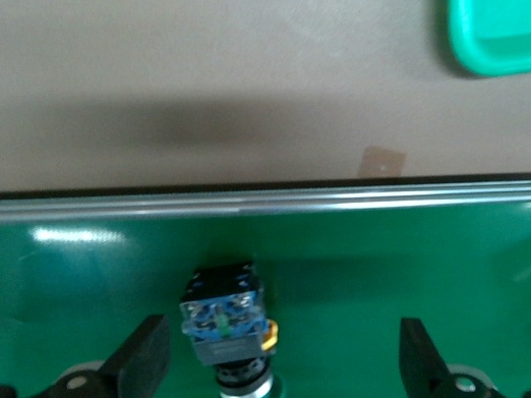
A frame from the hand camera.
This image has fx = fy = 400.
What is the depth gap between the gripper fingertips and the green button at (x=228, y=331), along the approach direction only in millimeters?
30 mm.
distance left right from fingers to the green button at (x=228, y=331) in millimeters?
Left by 31 mm.
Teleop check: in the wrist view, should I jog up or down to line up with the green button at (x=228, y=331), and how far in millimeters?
Down by 16 mm.
